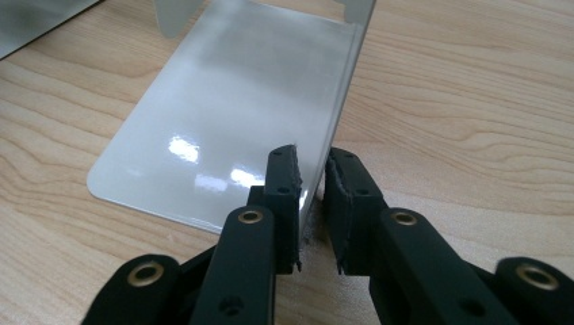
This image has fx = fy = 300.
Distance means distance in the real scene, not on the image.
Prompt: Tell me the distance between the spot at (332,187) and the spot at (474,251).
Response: 2.5 inches

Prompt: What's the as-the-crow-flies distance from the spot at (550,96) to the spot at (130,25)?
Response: 8.9 inches

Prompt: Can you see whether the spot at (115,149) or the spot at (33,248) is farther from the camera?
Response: the spot at (115,149)

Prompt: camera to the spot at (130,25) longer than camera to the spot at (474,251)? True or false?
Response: true

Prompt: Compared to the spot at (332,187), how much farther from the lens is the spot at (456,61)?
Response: 2.9 inches

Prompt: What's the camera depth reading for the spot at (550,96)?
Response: 5.9 inches

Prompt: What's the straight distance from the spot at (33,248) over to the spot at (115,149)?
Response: 1.7 inches

